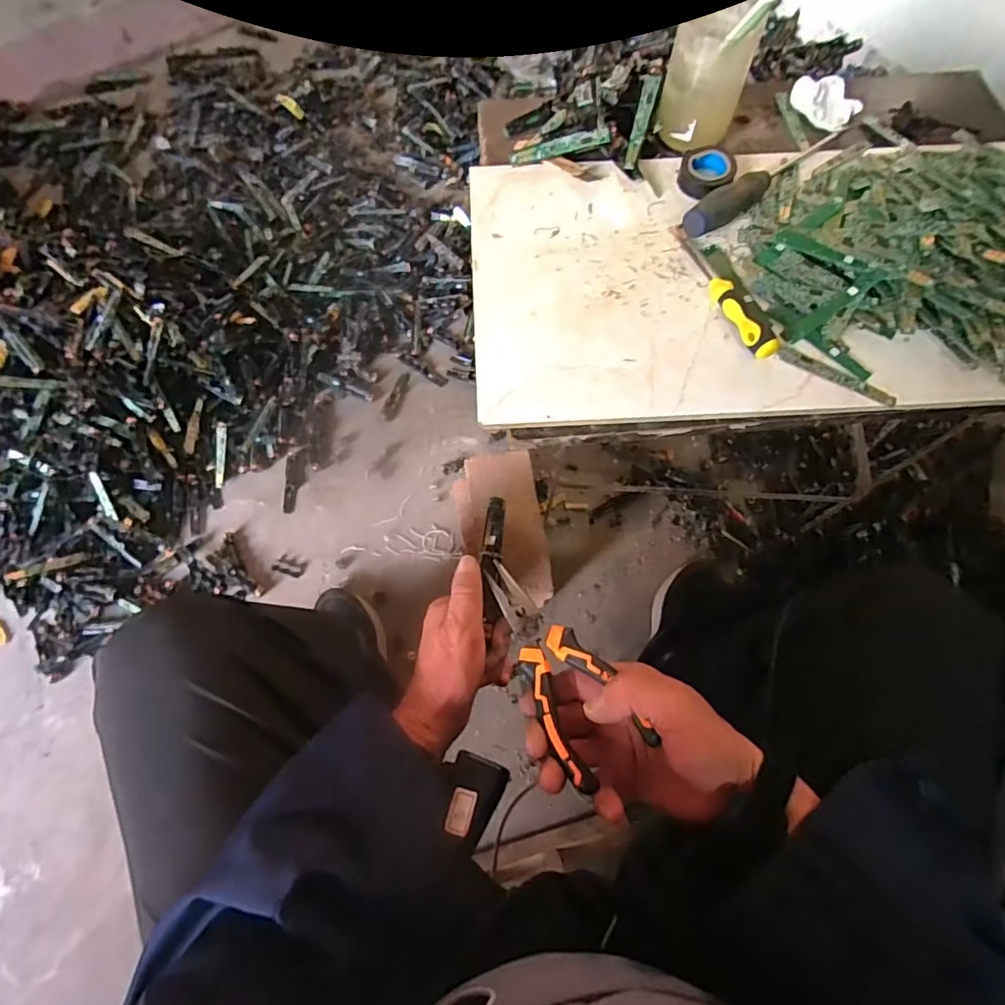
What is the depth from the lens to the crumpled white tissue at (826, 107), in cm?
57.0
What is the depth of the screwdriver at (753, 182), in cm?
51.0
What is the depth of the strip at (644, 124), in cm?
53.5
